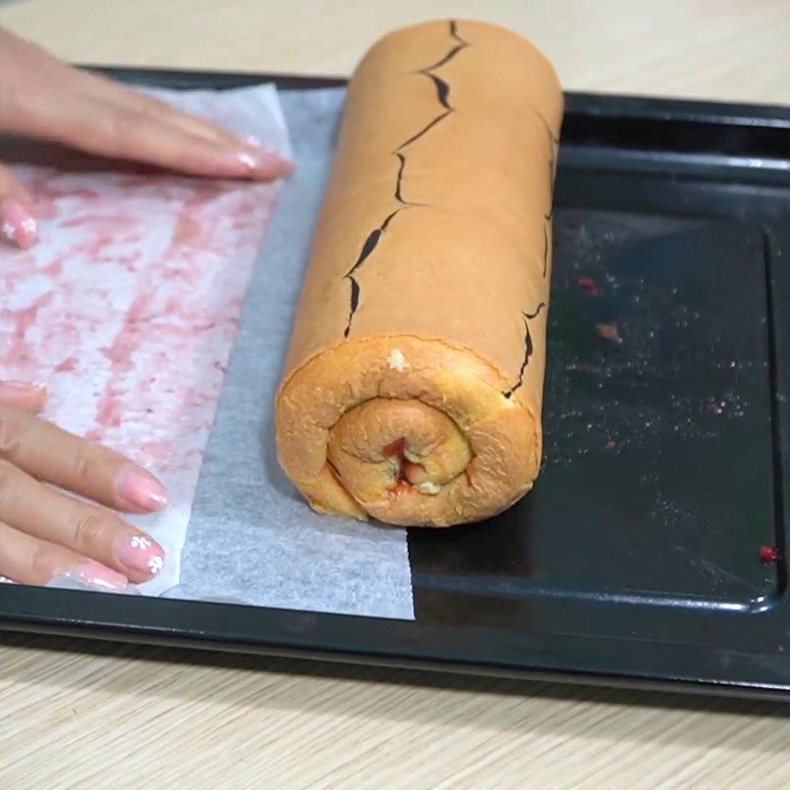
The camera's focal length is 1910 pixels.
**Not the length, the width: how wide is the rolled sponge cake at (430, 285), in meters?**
0.087 meters

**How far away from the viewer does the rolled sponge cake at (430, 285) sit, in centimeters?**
68.4 centimeters

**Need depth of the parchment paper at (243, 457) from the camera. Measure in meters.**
0.736 meters

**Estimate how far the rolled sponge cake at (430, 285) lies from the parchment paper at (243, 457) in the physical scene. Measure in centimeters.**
10.8 centimeters

